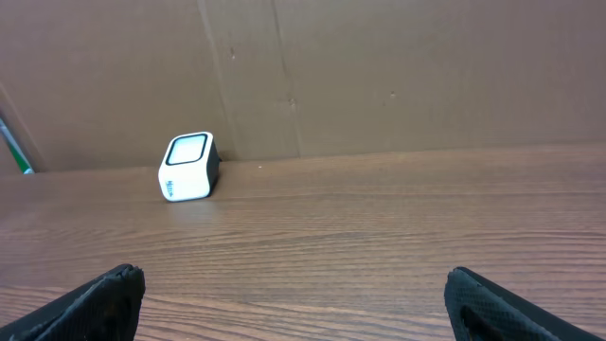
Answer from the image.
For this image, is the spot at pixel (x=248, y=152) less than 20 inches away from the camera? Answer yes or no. no
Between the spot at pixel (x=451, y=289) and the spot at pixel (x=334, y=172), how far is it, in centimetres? 47.5 centimetres
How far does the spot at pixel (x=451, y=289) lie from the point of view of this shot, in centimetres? 9.2 centimetres
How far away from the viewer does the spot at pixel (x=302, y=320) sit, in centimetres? 29.6 centimetres
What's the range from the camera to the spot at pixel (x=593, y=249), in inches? 12.5 inches
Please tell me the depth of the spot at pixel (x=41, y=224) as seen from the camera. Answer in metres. 0.561 metres
